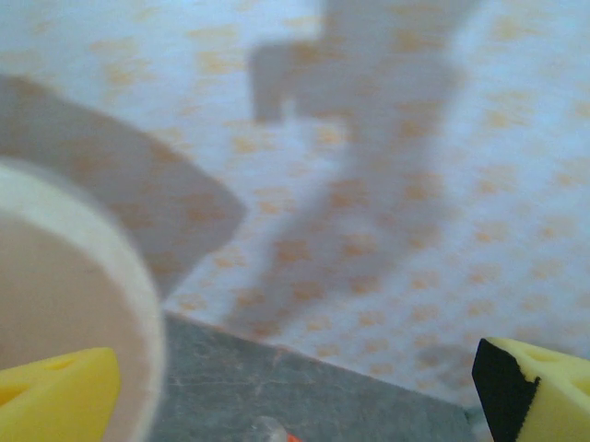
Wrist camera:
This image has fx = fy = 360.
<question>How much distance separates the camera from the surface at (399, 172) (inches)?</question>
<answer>Around 17.3 inches</answer>
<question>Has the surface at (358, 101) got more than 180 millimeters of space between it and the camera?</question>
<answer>Yes</answer>
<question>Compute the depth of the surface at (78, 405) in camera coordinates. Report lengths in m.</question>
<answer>Around 0.080 meters</answer>
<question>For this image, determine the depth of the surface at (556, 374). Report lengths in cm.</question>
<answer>Around 6.8 centimeters</answer>
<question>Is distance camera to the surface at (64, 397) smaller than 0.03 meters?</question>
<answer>No</answer>
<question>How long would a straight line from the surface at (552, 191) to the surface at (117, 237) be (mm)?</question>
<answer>Around 510 millimeters</answer>
